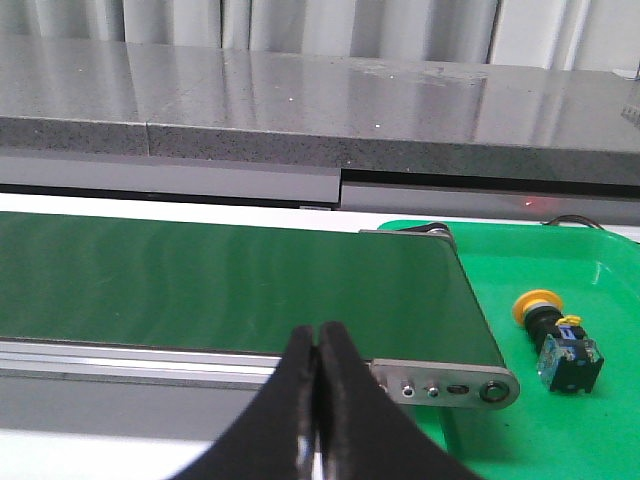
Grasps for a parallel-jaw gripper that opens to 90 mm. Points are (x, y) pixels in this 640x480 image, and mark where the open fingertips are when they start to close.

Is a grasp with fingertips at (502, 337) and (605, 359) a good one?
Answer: Yes

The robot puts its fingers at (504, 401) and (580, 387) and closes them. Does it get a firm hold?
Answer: No

